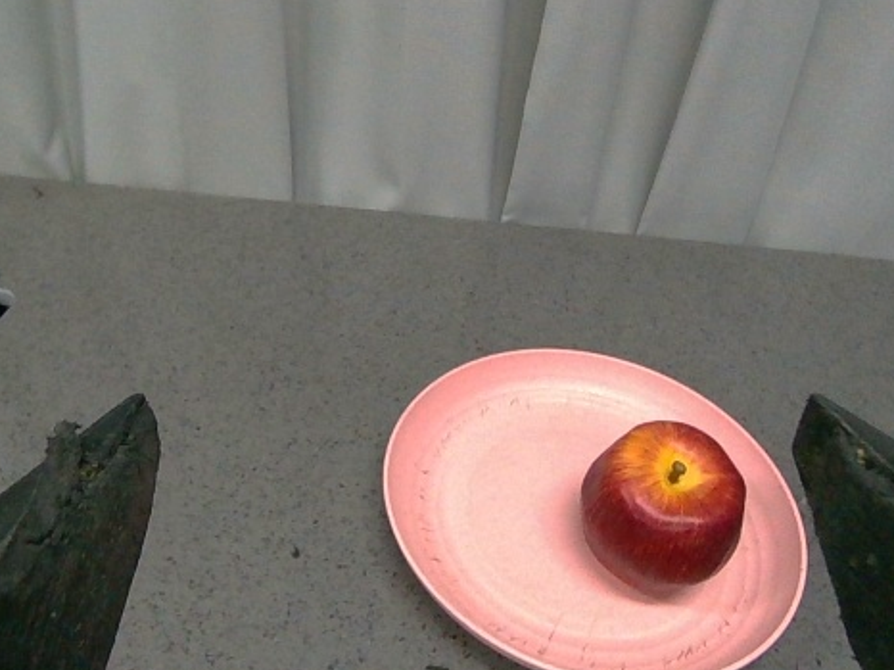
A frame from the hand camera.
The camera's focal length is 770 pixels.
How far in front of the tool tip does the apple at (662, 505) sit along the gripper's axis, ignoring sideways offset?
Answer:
~7.1 in
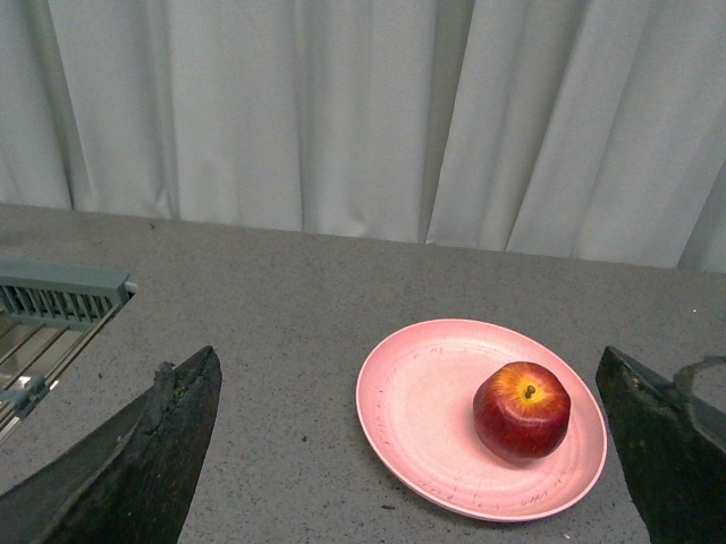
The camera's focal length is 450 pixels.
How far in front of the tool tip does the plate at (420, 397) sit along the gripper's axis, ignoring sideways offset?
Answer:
~10.0 in
